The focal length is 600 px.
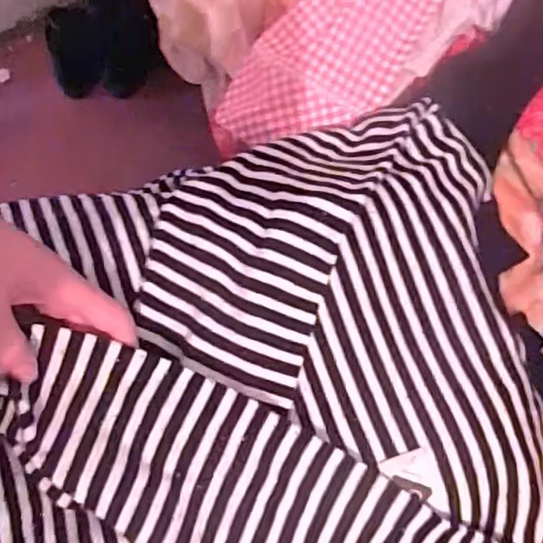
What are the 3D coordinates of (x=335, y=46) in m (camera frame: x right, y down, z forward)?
(0.052, -0.183, 0.507)

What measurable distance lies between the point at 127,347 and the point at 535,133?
0.373 metres

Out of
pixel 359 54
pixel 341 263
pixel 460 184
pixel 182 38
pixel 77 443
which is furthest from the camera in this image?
pixel 182 38

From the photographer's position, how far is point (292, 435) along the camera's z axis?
1.178 feet

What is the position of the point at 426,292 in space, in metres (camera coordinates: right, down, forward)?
(0.103, 0.016, 0.401)

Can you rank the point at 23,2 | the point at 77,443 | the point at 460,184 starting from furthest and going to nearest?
the point at 23,2 > the point at 460,184 > the point at 77,443

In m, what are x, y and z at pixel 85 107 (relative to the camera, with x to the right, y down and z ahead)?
(-0.389, -0.335, 1.269)

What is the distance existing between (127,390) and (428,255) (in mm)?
215

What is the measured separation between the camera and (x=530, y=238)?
0.473m

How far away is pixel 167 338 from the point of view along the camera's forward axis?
386 millimetres

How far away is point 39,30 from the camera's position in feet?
3.933

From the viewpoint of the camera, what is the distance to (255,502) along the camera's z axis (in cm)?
34.6

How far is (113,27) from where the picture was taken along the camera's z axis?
3.822ft

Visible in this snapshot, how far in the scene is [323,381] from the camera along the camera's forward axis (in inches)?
15.06

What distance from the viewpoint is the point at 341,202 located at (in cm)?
39.3

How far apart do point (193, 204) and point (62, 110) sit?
0.990 meters

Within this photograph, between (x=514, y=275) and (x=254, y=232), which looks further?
(x=514, y=275)

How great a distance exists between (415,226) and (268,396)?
0.496 ft

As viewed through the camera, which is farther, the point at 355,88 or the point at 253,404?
the point at 355,88

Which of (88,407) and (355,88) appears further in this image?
(355,88)

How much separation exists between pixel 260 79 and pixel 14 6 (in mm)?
883

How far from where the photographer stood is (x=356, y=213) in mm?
390

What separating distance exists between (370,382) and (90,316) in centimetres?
17.8
